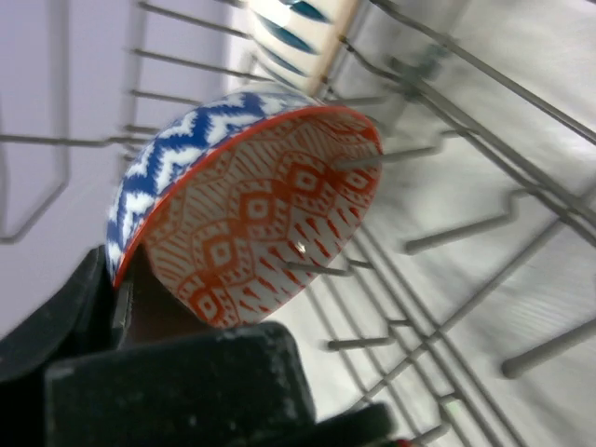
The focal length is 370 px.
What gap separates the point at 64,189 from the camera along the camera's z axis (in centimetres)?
45.6

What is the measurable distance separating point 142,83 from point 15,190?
0.664 feet

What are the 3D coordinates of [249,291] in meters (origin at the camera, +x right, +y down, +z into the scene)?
(-0.028, 0.031, 0.181)

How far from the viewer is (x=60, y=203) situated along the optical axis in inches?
17.95

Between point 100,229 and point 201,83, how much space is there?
0.233 m

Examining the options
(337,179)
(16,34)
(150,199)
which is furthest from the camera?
(16,34)

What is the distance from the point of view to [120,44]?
17.71 inches

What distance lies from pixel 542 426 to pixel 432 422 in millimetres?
103

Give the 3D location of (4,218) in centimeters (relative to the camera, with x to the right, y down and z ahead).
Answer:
(-36.8, -1.3, 44.2)

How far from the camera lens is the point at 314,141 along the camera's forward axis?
0.162 meters

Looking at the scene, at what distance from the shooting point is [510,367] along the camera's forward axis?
224 mm

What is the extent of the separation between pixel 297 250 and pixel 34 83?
0.442m

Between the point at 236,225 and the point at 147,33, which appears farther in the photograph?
the point at 147,33

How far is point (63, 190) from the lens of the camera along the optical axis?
45.5 cm

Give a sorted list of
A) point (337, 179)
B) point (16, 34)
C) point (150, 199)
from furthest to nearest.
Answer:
point (16, 34) → point (337, 179) → point (150, 199)

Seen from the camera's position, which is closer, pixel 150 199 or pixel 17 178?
pixel 150 199

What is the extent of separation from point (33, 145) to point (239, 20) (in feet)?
0.994

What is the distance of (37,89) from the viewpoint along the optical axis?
1.425 feet

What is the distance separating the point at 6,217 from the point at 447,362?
51.6cm

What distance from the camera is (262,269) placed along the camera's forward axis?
0.186m

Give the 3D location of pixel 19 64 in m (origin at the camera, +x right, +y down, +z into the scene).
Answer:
(-0.338, -0.194, 0.427)

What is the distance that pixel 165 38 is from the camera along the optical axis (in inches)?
18.15

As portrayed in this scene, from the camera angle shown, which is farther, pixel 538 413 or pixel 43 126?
pixel 43 126
